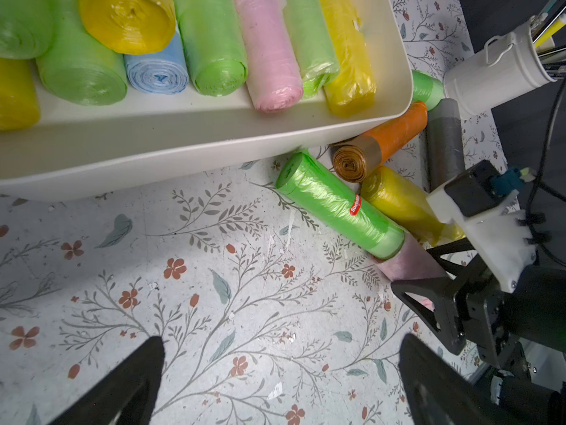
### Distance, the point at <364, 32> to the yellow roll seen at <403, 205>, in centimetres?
~19cm

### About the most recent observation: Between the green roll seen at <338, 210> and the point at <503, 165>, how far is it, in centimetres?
About 49cm apart.

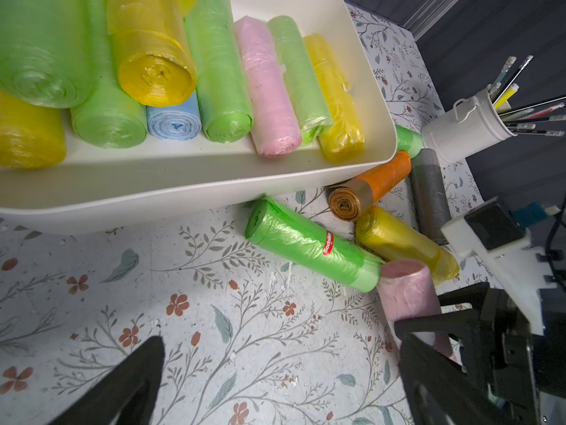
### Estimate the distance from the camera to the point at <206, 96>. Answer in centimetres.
Close to 21cm.

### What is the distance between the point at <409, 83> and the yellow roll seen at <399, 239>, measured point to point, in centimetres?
Somewhere around 40cm.

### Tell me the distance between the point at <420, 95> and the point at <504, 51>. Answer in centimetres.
18cm or so.

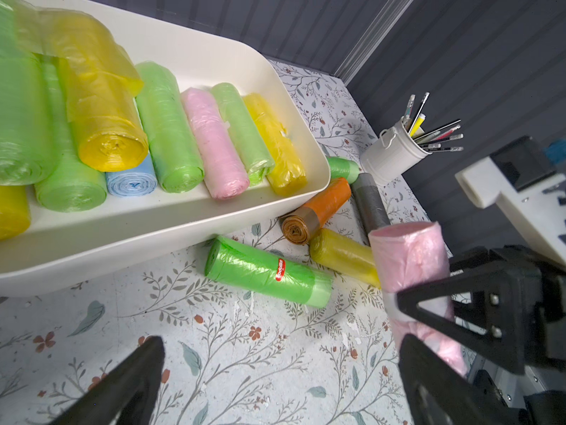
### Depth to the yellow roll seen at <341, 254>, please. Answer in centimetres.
I'd estimate 32cm.

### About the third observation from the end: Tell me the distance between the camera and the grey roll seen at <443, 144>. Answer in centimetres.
I'd say 34cm.

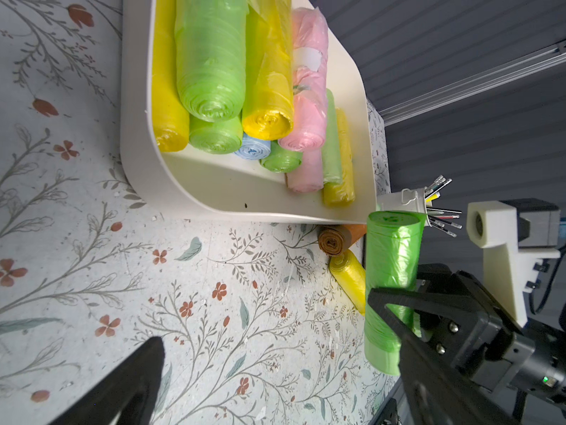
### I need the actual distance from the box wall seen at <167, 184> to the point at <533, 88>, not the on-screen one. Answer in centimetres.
Close to 89cm.

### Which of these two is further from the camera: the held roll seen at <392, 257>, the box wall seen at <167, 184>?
Looks like the held roll.

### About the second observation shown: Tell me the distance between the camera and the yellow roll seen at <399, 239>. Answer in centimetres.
The yellow roll seen at <399, 239> sits about 28cm away.

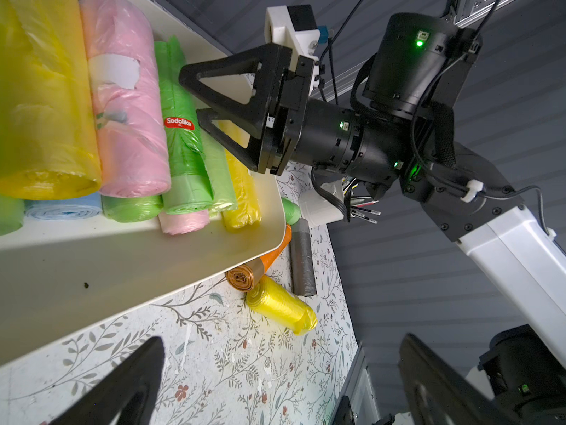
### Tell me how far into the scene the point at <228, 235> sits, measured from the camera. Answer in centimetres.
Roughly 34cm from the viewpoint.

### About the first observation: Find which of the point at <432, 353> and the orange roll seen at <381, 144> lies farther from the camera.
The orange roll seen at <381, 144> sits farther back.

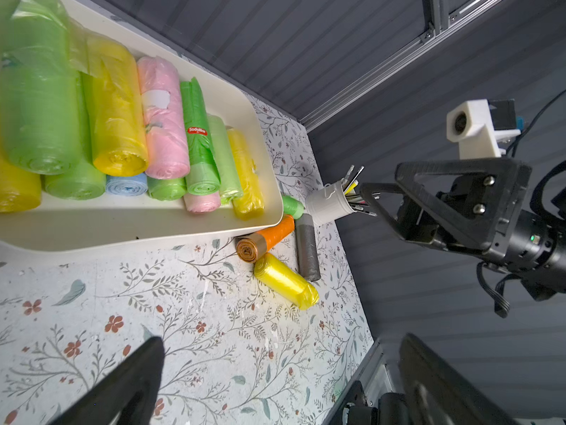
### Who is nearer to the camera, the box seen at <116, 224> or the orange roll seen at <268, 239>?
It looks like the box is nearer.

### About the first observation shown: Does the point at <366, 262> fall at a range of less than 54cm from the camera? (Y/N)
Y

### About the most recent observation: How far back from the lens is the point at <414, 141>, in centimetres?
I'd say 70cm.

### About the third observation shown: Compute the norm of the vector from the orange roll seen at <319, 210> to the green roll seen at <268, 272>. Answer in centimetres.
roughly 12cm

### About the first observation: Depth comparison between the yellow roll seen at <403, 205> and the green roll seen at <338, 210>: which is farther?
The yellow roll is the farther one.

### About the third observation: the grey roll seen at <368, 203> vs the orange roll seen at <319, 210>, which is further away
It would be the grey roll.

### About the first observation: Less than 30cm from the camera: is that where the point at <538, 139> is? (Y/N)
N

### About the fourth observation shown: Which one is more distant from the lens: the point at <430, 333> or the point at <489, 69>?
My answer is the point at <489, 69>.

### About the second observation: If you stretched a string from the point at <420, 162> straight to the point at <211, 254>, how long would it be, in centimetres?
That's roughly 36cm.

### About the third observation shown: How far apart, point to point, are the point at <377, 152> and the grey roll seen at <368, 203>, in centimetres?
Roughly 14cm in a straight line.

